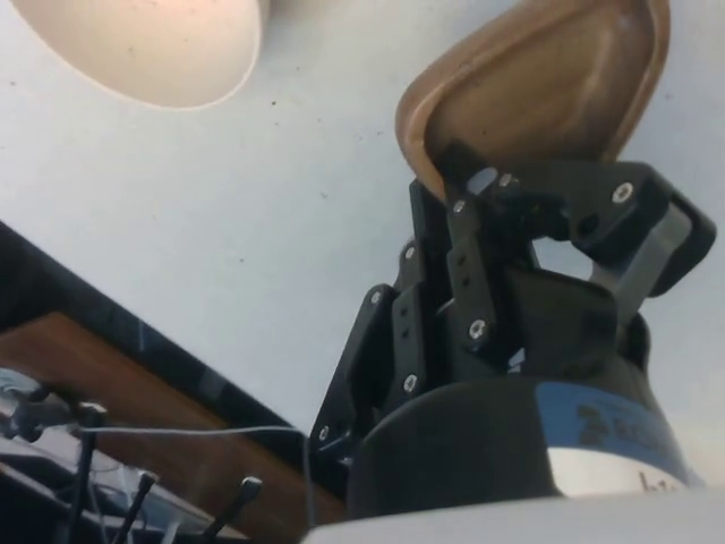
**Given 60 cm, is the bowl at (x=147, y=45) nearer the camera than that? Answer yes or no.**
Yes

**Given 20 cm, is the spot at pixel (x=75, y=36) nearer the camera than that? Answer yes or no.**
No

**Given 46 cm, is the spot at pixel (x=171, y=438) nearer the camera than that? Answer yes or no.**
No

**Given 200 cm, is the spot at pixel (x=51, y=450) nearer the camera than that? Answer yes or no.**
Yes

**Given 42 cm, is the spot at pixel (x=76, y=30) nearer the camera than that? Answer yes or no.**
Yes

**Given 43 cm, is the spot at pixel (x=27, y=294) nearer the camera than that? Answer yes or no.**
No

